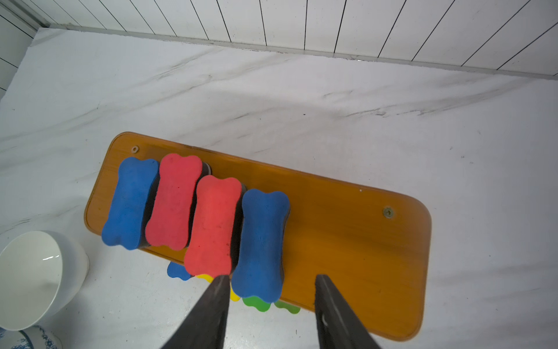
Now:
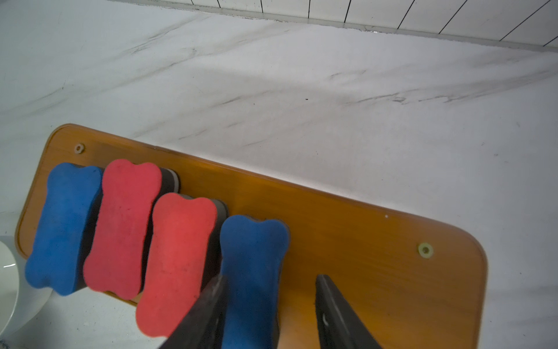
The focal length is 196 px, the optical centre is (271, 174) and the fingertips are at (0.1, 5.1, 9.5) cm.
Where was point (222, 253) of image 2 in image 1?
[243, 214]
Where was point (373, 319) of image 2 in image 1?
[352, 262]
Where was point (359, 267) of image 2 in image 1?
[342, 226]
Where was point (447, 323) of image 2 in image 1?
[404, 263]
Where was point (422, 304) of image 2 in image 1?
[387, 251]
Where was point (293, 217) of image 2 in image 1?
[294, 193]
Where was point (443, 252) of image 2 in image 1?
[401, 214]
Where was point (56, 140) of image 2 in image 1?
[117, 143]
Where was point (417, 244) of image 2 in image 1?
[383, 209]
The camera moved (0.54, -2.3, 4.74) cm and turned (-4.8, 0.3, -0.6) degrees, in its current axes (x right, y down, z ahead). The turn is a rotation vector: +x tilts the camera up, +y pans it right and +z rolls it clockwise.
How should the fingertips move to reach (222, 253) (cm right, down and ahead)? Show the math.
Match in image 1: (243, 214)
Lens distortion: small
Without the rotation = (243, 214) rotated by (4.8, -0.3, 0.6) degrees = (242, 197)
Parallax in y = 197 - 253 = -56 px
Pixels from centre = 197 - 174 = 23 px
Depth = (focal length * move down - pixels from centre * move ahead) / parallax = (196 * (-2.3) - 23 * 4.74) / (-56) = (-450.8 - 109.02) / (-56) = -559.82 / (-56) = 10.0 cm
Right of the camera ≈ -2.5 cm
Down from the camera ≈ 3.8 cm
Offset = (right, down, depth) - fingertips = (-2.5, 3.8, 10.0) - (0.1, 5.1, 9.5) = (-2.6, -1.3, 0.5) cm
Between the fingers? maybe
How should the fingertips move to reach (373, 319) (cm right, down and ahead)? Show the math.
Match in image 1: (352, 262)
Lens distortion: small
Without the rotation = (352, 262) rotated by (4.8, -0.3, 0.6) degrees = (347, 244)
Parallax in y = 244 - 319 = -75 px
Pixels from centre = 244 - 174 = 70 px
Depth = (focal length * move down - pixels from centre * move ahead) / parallax = (196 * (-2.3) - 70 * 4.74) / (-75) = (-450.8 - 331.8) / (-75) = -782.6 / (-75) = 10.4 cm
Right of the camera ≈ 5.4 cm
Down from the camera ≈ 7.2 cm
Offset = (right, down, depth) - fingertips = (5.4, 7.2, 10.4) - (0.1, 5.1, 9.5) = (5.3, 2.1, 0.9) cm
Between the fingers? no
